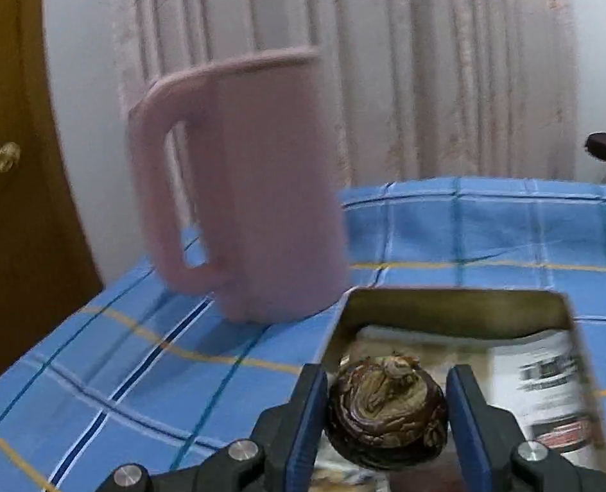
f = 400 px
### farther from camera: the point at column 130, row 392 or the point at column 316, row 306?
the point at column 316, row 306

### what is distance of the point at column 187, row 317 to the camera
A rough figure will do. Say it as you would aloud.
three hundred forty-nine millimetres

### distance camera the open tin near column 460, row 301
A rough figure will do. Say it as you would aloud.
two hundred forty-six millimetres

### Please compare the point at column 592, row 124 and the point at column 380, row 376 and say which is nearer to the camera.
the point at column 380, row 376

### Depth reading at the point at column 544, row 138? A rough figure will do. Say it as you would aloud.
one thousand eight hundred thirty-eight millimetres

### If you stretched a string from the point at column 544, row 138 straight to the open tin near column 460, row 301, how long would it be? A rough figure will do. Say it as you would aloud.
two thousand one hundred two millimetres

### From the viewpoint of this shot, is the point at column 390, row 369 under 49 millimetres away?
no

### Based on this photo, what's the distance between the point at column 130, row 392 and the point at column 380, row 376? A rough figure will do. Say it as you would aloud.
two hundred twenty-six millimetres

